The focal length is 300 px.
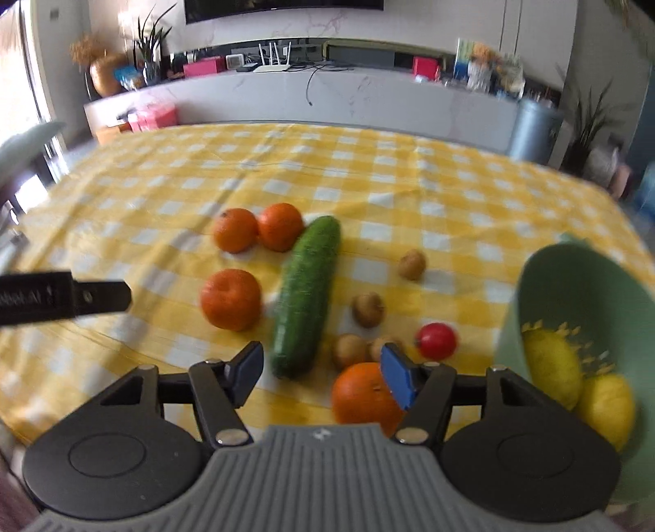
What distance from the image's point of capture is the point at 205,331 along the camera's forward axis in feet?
0.73

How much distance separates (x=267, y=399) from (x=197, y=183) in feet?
1.00

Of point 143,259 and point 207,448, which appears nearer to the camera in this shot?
point 207,448

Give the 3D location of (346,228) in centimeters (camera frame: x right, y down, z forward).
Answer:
(2.4, -4.7, 30.6)

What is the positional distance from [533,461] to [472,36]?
6.425ft

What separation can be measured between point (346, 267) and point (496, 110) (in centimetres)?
159.9

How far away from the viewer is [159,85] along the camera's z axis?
1.50 metres

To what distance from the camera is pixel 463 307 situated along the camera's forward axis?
23.9 cm

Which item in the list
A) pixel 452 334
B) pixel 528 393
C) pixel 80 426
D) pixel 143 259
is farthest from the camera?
pixel 143 259

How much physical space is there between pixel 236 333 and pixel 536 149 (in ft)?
5.22

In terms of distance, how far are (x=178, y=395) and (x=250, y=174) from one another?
13.83 inches

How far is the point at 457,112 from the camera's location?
1345 millimetres

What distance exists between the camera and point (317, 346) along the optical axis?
0.20 metres

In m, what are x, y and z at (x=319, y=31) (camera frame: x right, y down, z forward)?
(-0.020, -1.413, 1.362)

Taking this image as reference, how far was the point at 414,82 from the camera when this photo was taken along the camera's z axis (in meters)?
1.29

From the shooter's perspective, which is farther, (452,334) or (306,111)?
(306,111)

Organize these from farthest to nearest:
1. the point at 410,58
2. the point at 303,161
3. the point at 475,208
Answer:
1. the point at 410,58
2. the point at 303,161
3. the point at 475,208

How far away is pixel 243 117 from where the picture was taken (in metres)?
1.59

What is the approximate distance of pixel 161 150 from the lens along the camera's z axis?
462mm

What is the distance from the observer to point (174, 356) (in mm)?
207

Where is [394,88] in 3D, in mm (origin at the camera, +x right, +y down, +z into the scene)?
(368, -964, 1344)

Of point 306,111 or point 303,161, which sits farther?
point 306,111

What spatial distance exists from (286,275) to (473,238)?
0.670 ft
